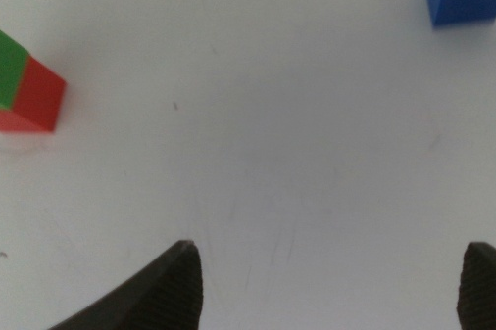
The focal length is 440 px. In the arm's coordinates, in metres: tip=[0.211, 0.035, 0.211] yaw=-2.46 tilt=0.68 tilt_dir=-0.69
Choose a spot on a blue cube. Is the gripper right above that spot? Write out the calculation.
Blue cube: pixel (467, 0)
Spot straight below the gripper: (361, 287)
Error right in the picture: about 0.086 m
Error up in the picture: about 0.211 m
Picture right, in the arm's axes = (cos(yaw), sin(yaw)) = (cos(-2.46), sin(-2.46)) = (-0.777, -0.630)
Picture up, in the arm's axes = (-sin(yaw), cos(yaw)) = (0.630, -0.777)
Move = error right * picture right + error up * picture up = 0.086 * (-0.777, -0.630) + 0.211 * (0.630, -0.777) = (0.066, -0.218) m
Target = tip + move = (0.211, 0.035) + (0.066, -0.218) = (0.277, -0.183) m
Length of the move = sqrt(0.066^2 + (-0.218)^2) = 0.228 m
Lined up (within 0.02 m)? 0.228 >= 0.02, so no
